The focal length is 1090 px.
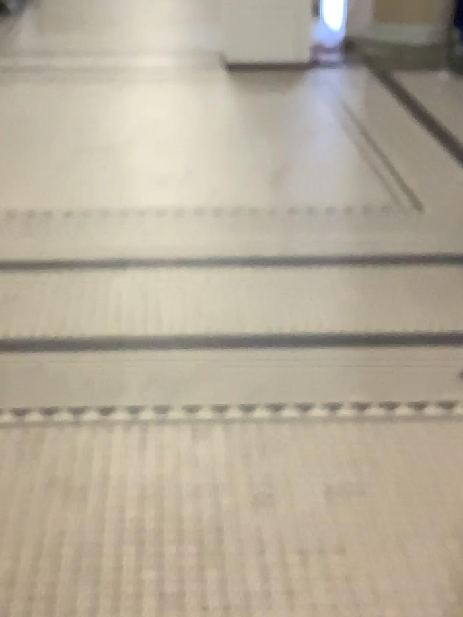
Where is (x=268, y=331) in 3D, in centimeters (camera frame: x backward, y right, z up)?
(-348, 12, -7)

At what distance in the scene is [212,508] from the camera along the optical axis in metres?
2.56

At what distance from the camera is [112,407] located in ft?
9.86

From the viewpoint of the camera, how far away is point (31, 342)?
3.39 metres

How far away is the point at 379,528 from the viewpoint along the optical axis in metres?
2.49

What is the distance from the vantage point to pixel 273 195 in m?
4.74

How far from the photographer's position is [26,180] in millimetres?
4902

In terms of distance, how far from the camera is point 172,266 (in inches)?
158

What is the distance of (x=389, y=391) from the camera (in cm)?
311

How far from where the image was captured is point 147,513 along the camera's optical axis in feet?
8.32
